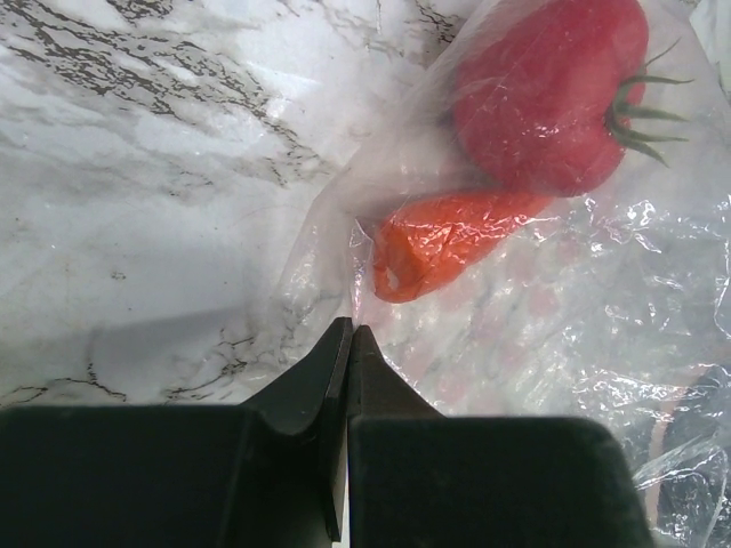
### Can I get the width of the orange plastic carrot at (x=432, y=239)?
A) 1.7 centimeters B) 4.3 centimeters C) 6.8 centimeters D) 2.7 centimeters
D

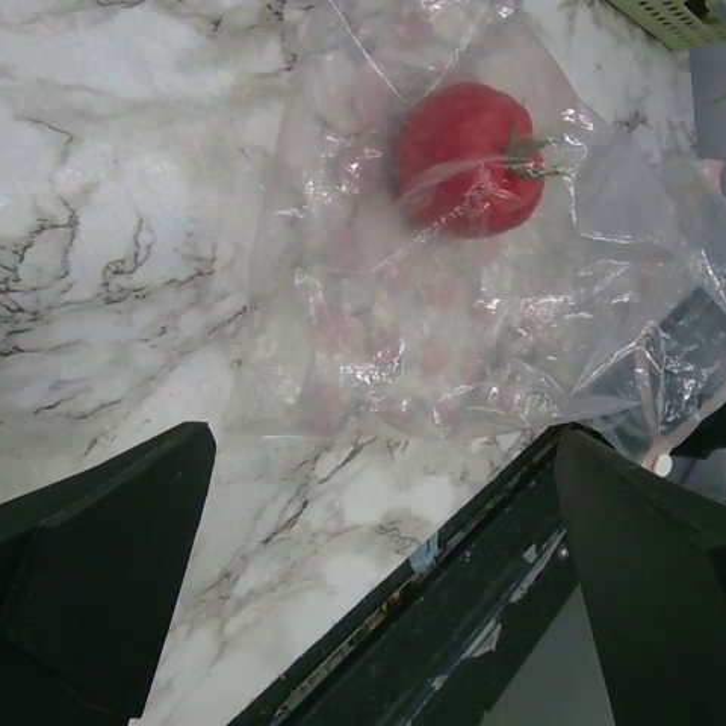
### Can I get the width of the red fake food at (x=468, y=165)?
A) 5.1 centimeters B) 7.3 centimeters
B

